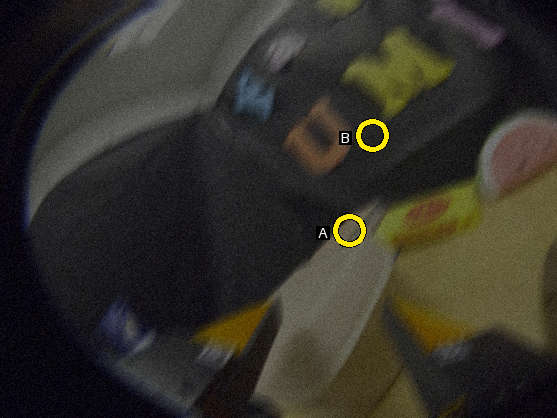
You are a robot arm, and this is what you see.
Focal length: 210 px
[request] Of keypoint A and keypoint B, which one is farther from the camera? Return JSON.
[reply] {"estimate": "keypoint B"}
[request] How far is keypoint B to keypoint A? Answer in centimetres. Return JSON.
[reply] {"estimate_cm": 45.4}
